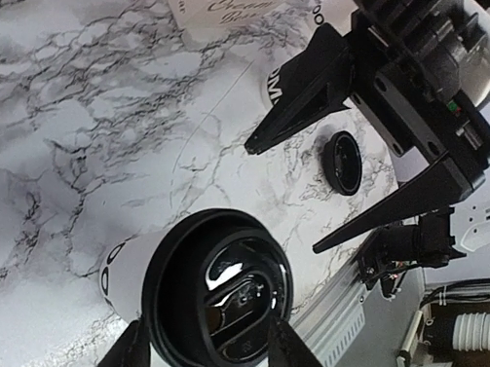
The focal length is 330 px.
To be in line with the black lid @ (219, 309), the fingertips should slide 0.5 centimeters to the right.
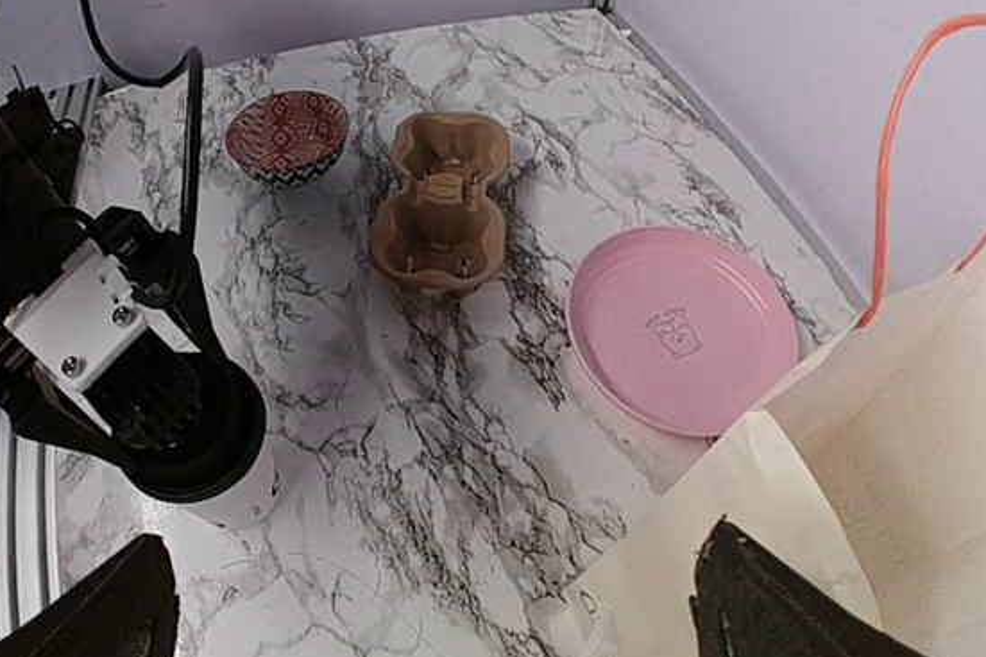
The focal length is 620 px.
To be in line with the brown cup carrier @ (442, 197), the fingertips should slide 1.1 centimeters to the right.
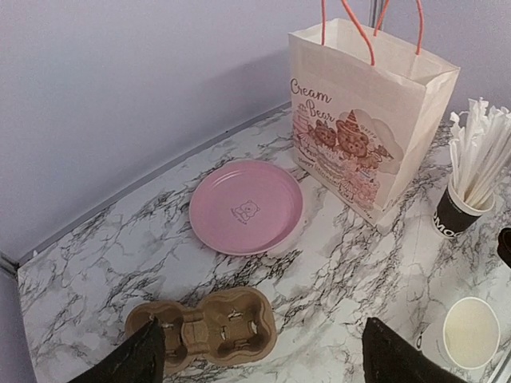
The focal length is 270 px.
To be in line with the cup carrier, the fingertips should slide 7.6 centimeters to the left.
